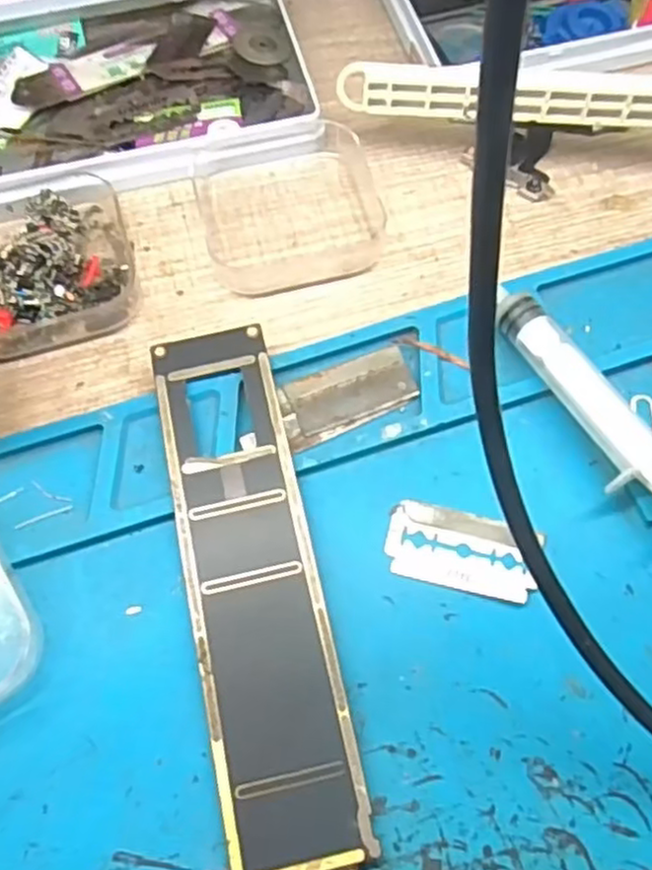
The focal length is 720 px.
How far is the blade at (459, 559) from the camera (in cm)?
20.2
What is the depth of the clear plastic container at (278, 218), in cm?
25.8
